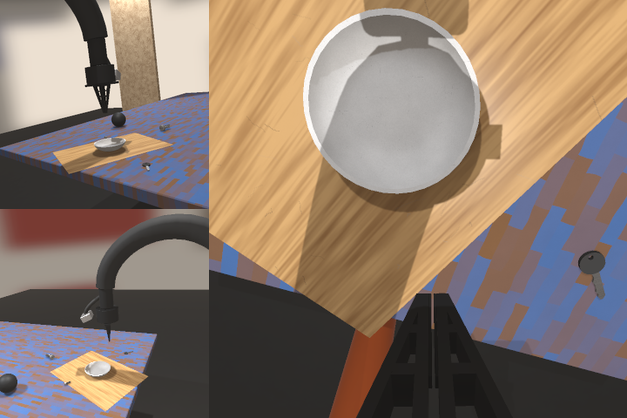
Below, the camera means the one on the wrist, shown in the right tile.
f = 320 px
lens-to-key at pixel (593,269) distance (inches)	9.6
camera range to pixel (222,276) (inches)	40.0
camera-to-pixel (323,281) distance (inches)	10.3
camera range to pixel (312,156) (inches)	8.8
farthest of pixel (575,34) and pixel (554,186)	pixel (554,186)
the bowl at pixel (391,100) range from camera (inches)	8.0
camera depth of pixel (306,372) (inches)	45.6
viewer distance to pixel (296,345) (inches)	43.7
